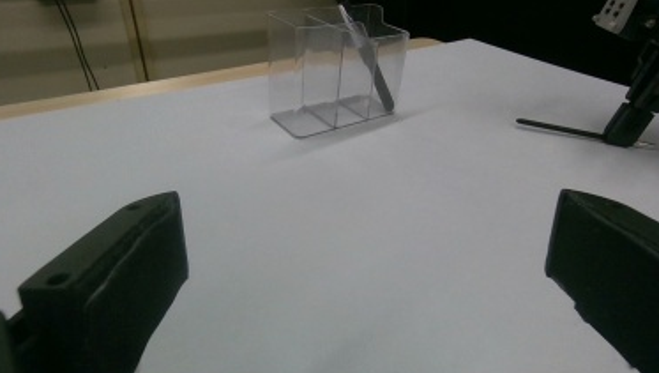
Would you say point x=624, y=179 is behind point x=18, y=108, depth-wise, from the camera's view? Write 1 for yes and 0 for no.

0

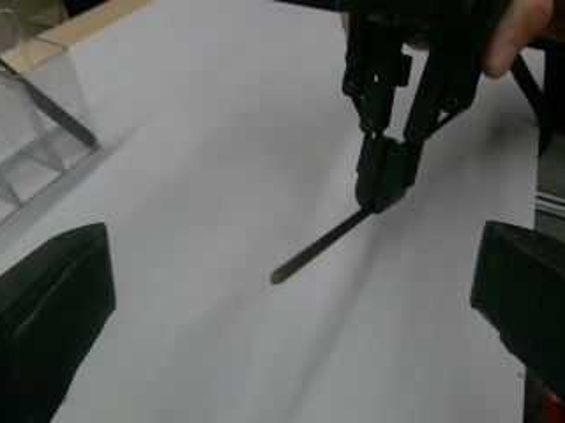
Would you say point x=32, y=390 is behind point x=366, y=133, depth-wise, from the camera's view? Write 1 for yes and 0 for no.

0

